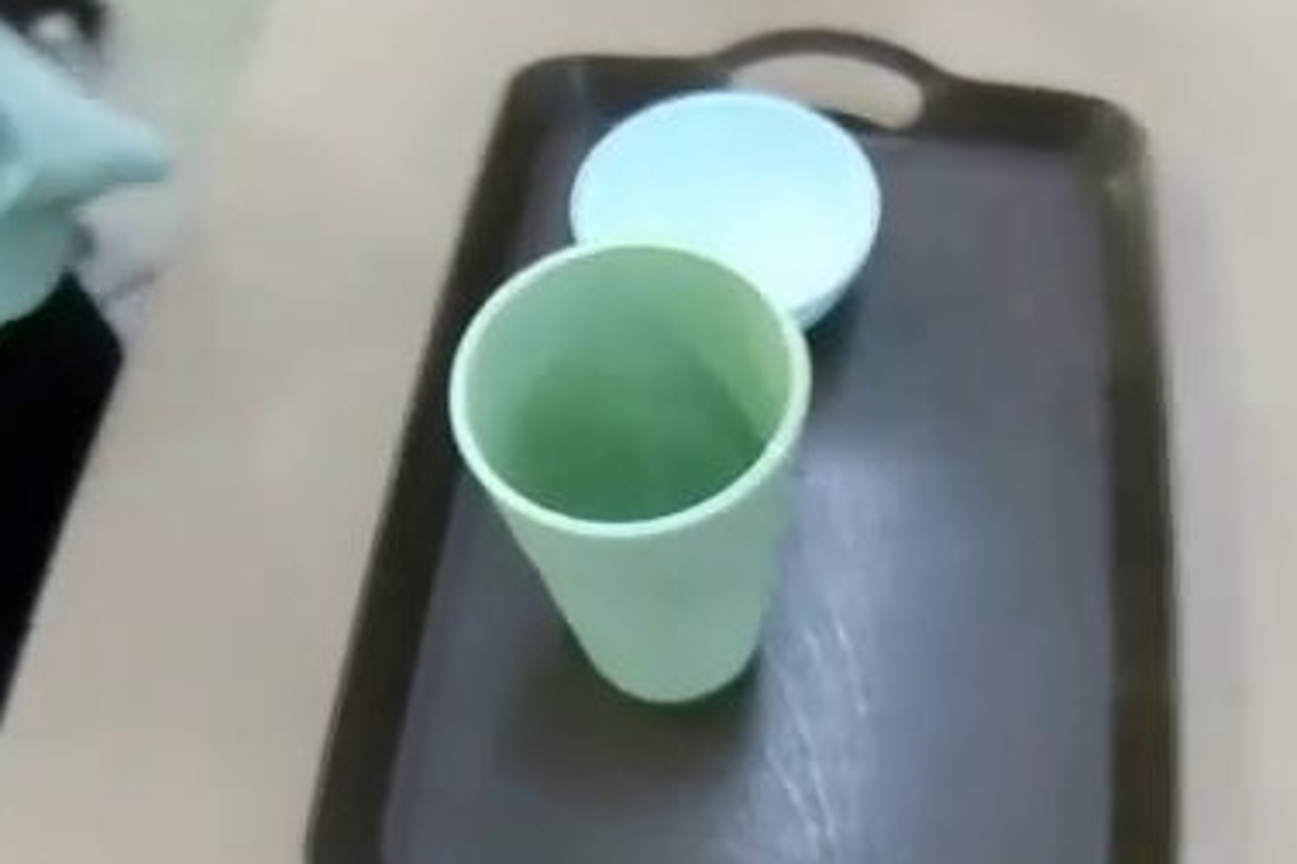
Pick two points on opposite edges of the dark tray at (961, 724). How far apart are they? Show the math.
Actual span ≈ 28.4 cm
Opposite edges: (400, 450), (1171, 574)
Span in the image = sqrt((1171 - 400)^2 + (574 - 450)^2) = 781 px
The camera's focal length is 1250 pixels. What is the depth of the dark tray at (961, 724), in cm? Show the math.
Depth = focal length * actual span / span in the image = 1250 * 28.4 / 781 = 45.5 cm
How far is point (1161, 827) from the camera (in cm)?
38.0
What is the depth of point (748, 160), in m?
0.466
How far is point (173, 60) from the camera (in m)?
1.898
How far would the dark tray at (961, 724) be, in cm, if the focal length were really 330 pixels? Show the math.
Depth = focal length * actual span / span in the image = 330 * 28.4 / 781 = 12.0 cm
